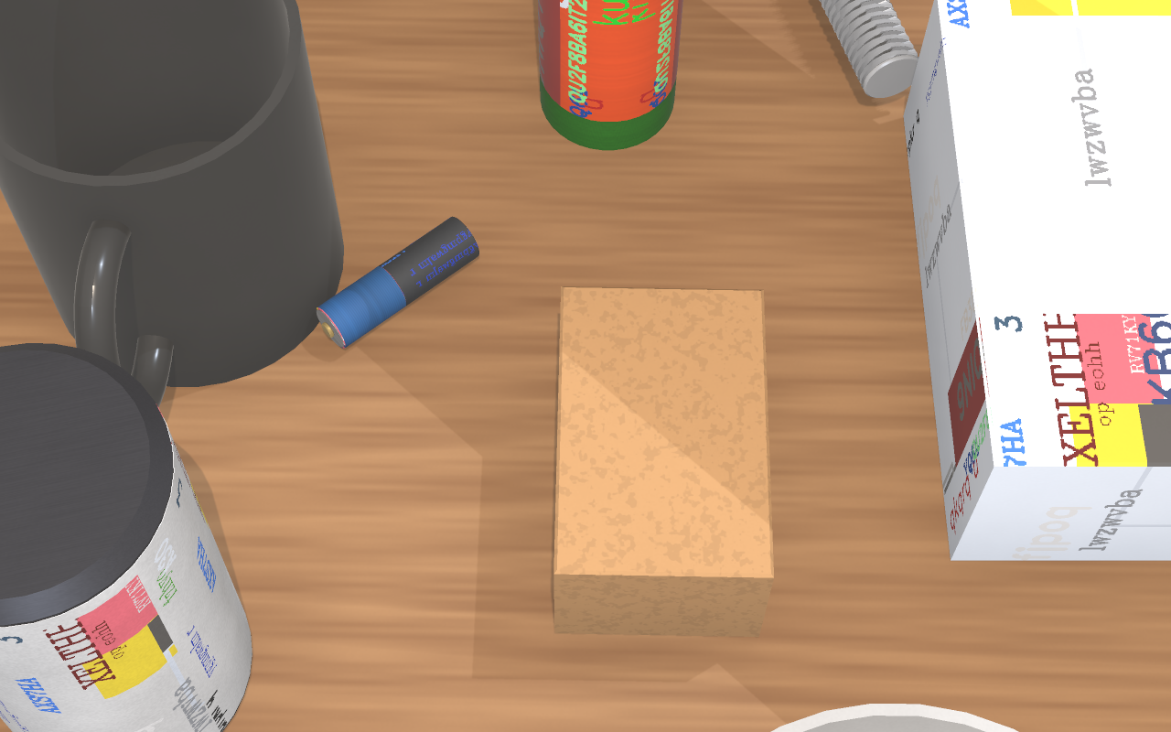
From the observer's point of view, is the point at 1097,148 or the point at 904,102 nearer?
the point at 1097,148

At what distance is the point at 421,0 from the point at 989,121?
0.649 feet

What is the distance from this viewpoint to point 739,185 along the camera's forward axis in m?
0.574

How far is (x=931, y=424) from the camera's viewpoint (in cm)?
53.5

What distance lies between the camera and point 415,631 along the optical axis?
503 mm

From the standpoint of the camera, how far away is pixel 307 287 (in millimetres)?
530

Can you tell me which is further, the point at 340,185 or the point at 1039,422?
the point at 340,185

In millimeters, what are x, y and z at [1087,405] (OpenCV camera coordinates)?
(126, 10, 469)

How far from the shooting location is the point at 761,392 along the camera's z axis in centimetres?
49.0

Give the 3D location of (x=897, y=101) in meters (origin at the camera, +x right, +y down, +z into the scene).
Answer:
(0.099, -0.084, 0.590)

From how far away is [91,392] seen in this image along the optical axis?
400mm

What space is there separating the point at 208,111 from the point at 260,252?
0.086 meters

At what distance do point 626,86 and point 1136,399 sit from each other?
0.580ft

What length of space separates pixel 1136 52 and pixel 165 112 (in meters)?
0.284

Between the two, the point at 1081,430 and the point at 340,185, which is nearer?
the point at 1081,430

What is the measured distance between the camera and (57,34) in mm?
511

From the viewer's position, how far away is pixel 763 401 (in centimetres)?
48.9

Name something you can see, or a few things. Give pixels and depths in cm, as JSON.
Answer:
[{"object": "box", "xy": [662, 463], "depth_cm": 48.0}]
